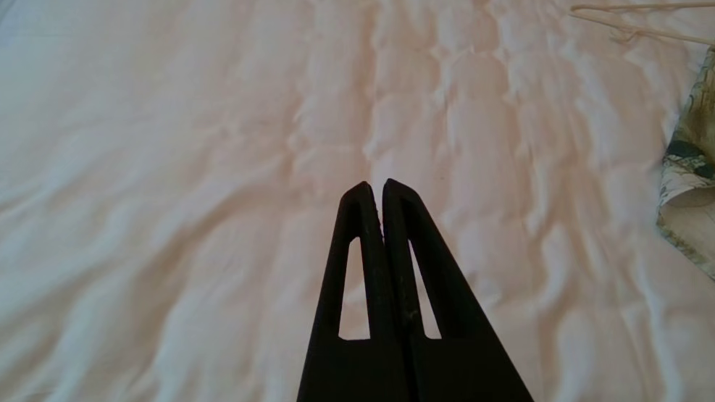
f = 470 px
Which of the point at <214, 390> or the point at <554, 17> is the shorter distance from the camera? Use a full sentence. Comparing the point at <214, 390> with the point at <554, 17>, the nearer to the camera is the point at <214, 390>.
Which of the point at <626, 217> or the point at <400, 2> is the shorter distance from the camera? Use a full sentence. Comparing the point at <626, 217> with the point at <400, 2>, the nearer to the camera is the point at <626, 217>.
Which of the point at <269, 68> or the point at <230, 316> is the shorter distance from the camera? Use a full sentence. Comparing the point at <269, 68> with the point at <230, 316>, the nearer to the camera is the point at <230, 316>.
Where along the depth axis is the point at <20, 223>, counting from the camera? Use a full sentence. Measured from the camera, the point at <20, 223> is 13.0 in away.
